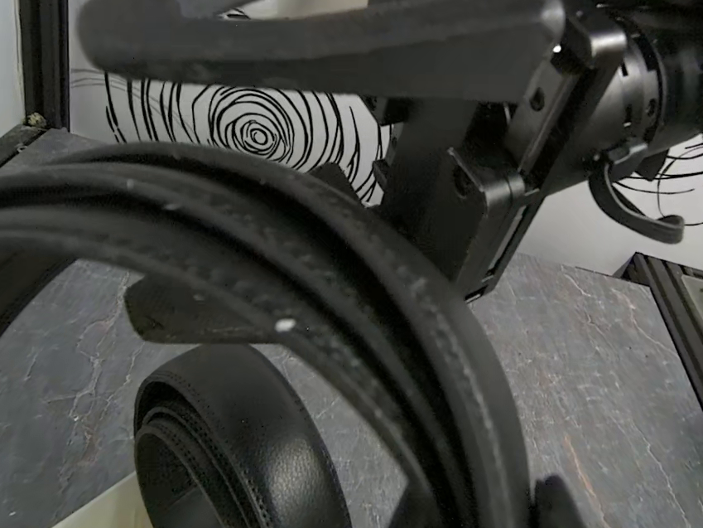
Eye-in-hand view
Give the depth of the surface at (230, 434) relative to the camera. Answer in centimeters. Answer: 24.5 cm or so.
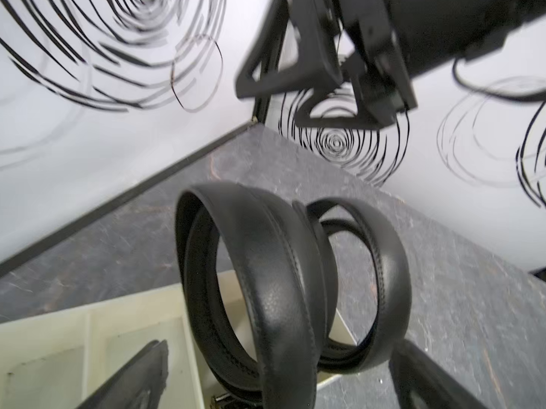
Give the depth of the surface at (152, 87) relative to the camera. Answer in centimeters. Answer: 37.4 cm or so.
